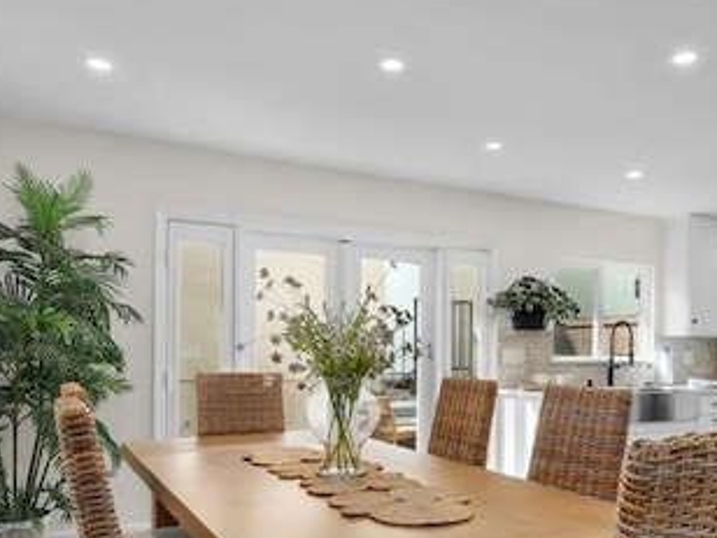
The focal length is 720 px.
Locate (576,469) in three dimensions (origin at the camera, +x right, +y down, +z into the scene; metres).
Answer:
(0.67, 0.62, 2.10)

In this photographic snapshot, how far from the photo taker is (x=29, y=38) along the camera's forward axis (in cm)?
318

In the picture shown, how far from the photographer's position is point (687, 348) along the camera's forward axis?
6.26 metres

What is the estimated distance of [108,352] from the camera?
3694mm

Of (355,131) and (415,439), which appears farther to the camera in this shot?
(415,439)

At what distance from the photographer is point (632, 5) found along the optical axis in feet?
8.35

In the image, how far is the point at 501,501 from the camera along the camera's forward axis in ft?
5.80

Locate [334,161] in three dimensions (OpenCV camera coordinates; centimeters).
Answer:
(-13, -67, 480)

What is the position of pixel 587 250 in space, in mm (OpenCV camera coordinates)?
(1952, -158, 5951)

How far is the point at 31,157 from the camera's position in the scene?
4.25 m

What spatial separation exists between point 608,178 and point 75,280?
3386 millimetres

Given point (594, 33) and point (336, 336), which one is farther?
point (594, 33)

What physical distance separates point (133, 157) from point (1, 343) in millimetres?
1371

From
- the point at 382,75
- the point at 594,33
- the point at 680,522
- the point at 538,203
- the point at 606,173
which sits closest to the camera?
the point at 680,522

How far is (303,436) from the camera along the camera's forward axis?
125 inches

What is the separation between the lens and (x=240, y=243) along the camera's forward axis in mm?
4695

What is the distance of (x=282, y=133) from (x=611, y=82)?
185 cm

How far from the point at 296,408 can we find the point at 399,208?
5.17 ft

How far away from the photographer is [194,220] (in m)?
4.58

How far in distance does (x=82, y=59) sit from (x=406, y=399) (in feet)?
9.59

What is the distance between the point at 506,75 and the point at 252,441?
193 cm

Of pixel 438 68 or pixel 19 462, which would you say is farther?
pixel 19 462

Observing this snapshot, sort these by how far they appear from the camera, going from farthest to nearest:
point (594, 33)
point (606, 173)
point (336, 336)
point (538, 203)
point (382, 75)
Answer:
point (538, 203), point (606, 173), point (382, 75), point (594, 33), point (336, 336)
